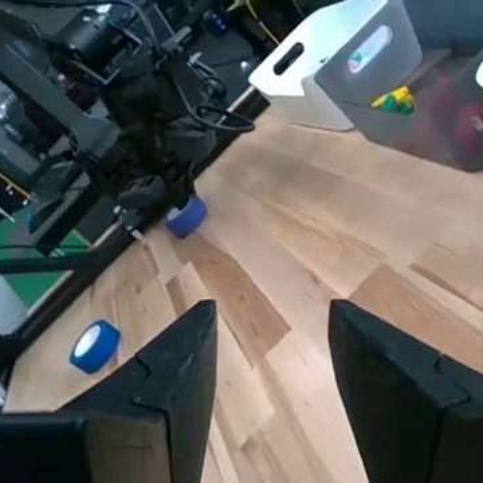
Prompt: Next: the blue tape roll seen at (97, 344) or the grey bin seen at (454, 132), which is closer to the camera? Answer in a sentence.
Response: That's the grey bin.

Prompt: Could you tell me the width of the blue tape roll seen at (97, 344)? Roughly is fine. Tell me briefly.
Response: Around 0.06 metres across.

